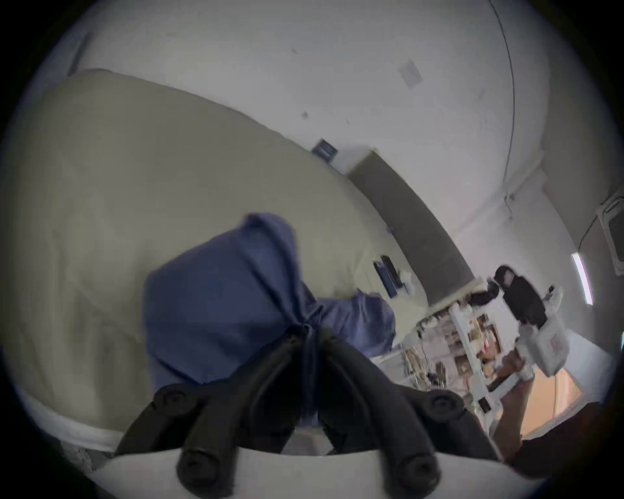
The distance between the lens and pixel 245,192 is 384 mm.
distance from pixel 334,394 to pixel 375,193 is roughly 1249 mm
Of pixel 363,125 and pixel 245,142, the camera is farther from pixel 363,125.
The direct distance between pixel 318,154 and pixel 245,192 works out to 1051 mm.
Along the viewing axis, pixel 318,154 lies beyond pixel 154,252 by 1063 mm.
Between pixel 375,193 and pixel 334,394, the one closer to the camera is pixel 334,394.
